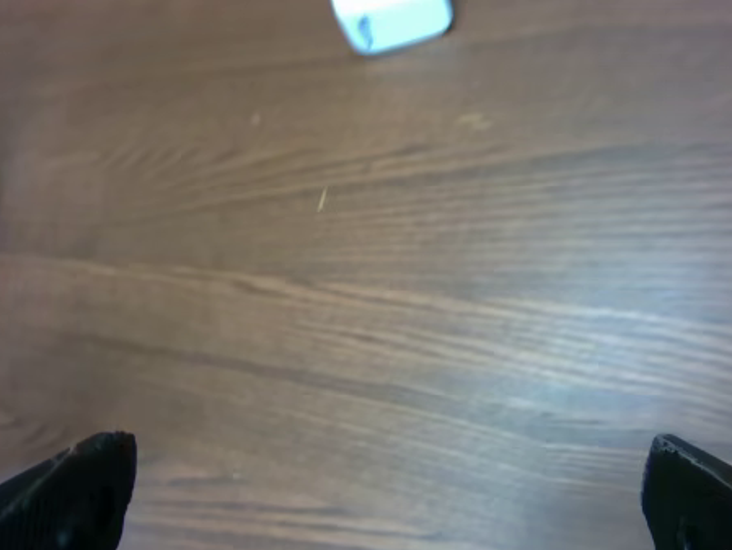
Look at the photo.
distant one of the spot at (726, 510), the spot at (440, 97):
The spot at (440, 97).
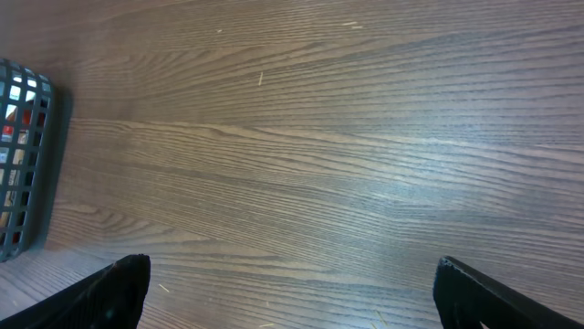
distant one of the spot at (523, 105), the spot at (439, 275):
The spot at (523, 105).
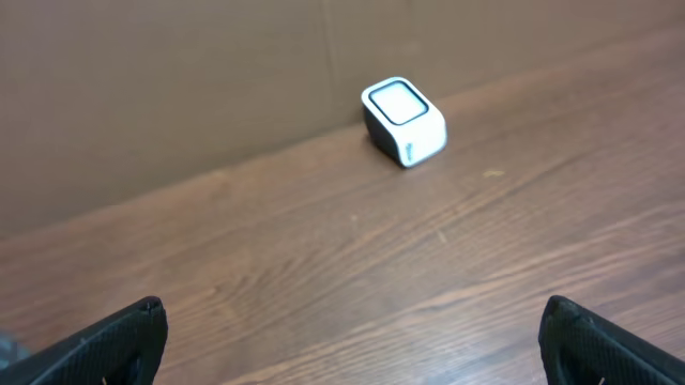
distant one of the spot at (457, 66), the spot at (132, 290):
The spot at (457, 66).
